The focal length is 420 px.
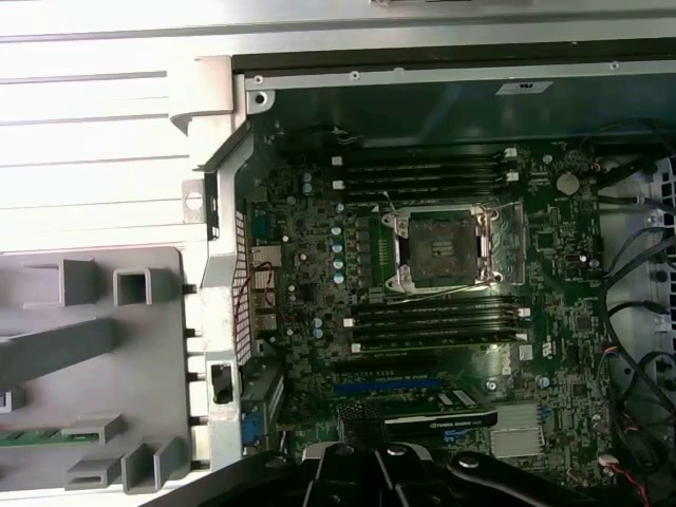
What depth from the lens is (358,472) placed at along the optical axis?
99 mm

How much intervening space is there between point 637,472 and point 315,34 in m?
0.477

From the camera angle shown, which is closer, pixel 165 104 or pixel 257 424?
pixel 257 424

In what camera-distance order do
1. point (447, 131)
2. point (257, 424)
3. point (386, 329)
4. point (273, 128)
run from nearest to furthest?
point (257, 424) < point (273, 128) < point (447, 131) < point (386, 329)

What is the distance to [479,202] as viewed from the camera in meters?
0.364

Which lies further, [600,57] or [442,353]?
[442,353]

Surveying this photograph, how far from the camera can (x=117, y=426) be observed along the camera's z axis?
1.195 ft

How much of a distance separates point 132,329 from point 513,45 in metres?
0.361

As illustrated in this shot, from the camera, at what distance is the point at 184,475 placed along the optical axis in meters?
0.370

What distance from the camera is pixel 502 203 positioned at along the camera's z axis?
0.367 meters

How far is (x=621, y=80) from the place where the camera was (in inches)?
9.03

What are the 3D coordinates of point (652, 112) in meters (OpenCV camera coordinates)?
(0.237, -0.109, 0.310)

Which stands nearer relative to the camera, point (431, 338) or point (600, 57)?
point (600, 57)

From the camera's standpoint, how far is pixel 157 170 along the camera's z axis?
15.04 inches

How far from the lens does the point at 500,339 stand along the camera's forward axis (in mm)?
357

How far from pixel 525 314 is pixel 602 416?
121mm

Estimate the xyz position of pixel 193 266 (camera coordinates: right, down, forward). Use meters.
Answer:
(-0.129, 0.008, 0.380)

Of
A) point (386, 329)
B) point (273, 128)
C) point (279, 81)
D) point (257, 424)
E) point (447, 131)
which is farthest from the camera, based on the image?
point (386, 329)

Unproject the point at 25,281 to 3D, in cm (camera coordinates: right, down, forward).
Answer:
(-27.8, 2.1, 37.1)

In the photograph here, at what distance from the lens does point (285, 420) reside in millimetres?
295

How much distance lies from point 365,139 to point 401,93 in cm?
11.8

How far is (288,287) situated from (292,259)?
25mm

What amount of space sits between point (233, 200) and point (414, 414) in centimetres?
19.1
